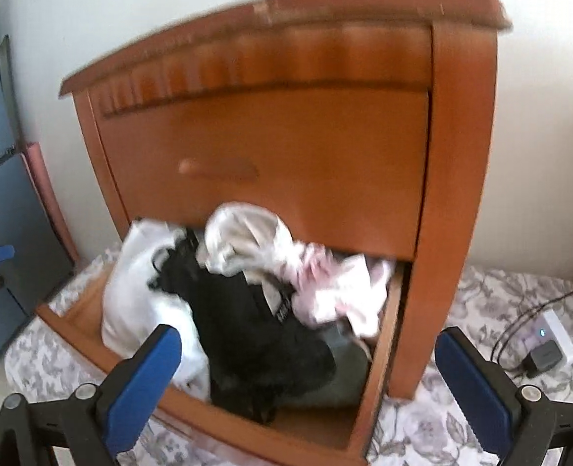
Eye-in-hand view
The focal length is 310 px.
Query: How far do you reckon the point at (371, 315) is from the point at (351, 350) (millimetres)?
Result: Roughly 35 mm in a straight line.
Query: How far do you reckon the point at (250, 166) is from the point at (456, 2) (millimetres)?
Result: Roughly 209 mm in a straight line.
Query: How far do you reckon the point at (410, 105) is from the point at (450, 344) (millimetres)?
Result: Roughly 158 mm in a straight line.
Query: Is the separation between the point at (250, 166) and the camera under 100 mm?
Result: no
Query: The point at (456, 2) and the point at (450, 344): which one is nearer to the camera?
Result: The point at (450, 344), by the look of it.
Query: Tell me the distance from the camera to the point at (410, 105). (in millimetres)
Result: About 182 mm from the camera.
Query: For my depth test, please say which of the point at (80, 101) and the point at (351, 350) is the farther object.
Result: It's the point at (80, 101).
